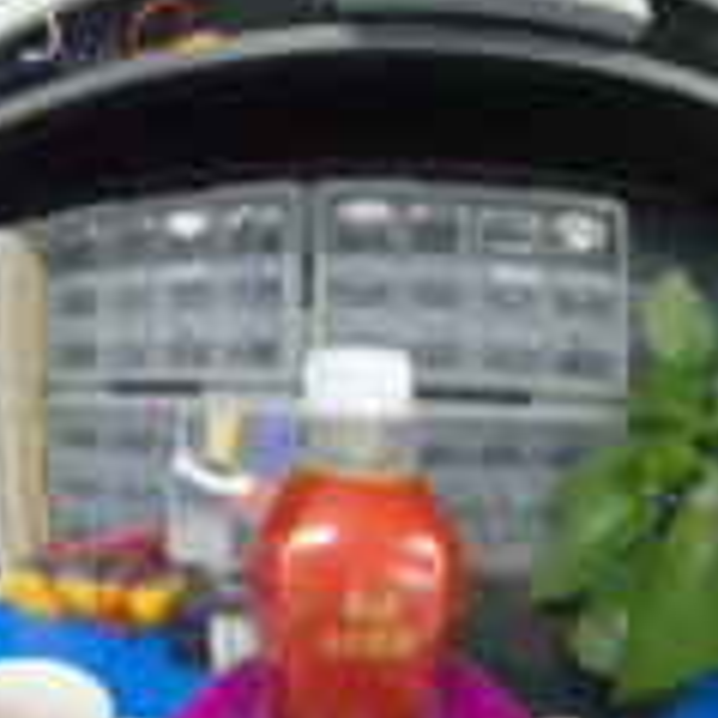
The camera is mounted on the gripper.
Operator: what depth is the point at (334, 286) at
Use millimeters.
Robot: The depth is 445 millimeters.
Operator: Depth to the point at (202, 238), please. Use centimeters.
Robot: Approximately 45.8 centimeters.
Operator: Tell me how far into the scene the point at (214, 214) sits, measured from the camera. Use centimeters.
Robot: Approximately 45.6 centimeters.
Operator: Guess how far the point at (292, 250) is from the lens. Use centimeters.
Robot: The depth is 44.8 centimeters.
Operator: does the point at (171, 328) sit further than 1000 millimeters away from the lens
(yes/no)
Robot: No.
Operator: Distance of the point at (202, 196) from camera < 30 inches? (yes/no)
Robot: Yes.
